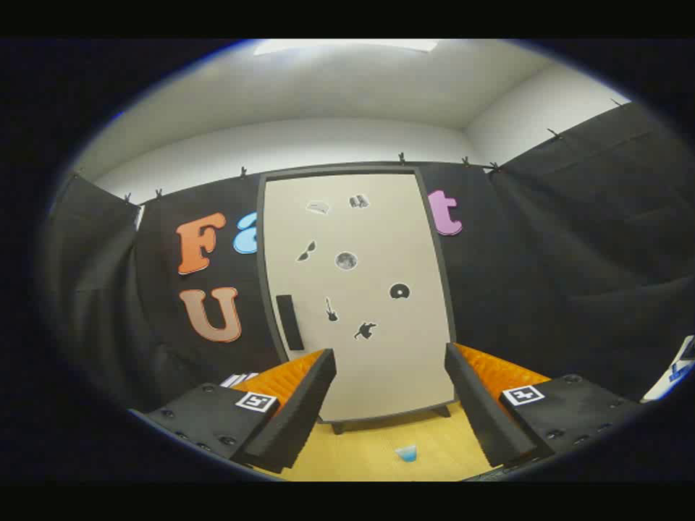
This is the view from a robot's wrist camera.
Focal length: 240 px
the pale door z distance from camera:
0.465 m
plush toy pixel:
not visible
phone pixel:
no phone in this image
